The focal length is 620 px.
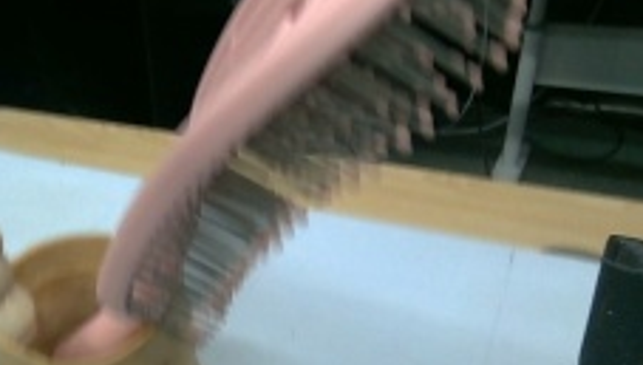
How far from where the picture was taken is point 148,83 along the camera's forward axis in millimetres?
1451

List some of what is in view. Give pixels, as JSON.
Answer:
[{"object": "pink hairbrush", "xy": [296, 114]}]

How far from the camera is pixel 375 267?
0.34m

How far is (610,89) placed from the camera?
63.58 inches

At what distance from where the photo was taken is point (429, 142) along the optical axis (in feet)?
6.20

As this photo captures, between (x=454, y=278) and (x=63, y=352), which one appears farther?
(x=454, y=278)

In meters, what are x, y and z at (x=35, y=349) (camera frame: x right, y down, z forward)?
(-0.107, 0.062, 0.213)

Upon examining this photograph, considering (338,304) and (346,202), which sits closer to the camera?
(338,304)

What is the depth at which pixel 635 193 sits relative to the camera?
5.525ft

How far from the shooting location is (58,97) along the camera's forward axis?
1.50 meters

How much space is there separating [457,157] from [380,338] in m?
1.57

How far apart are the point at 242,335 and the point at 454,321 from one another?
0.10 meters

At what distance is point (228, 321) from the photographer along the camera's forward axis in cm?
30.1

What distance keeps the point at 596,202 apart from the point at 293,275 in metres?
0.21

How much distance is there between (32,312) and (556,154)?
5.976ft

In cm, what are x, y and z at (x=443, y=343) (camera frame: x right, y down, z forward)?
(5.5, 7.5, 28.8)

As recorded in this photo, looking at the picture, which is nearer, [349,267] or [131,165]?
[349,267]

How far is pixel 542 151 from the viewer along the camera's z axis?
1.88m
